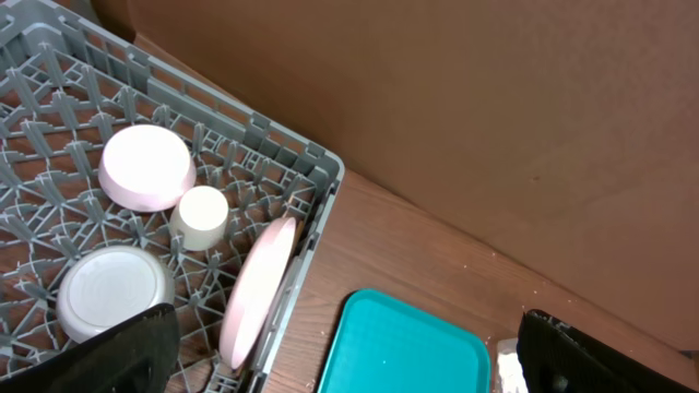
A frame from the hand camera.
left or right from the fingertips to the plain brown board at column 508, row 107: right
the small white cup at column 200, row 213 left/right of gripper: left
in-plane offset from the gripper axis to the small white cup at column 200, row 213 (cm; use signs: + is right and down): -18, 14
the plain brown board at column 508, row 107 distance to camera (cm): 45
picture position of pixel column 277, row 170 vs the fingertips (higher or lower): higher
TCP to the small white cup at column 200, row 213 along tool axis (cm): 31
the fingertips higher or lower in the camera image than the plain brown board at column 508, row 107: lower
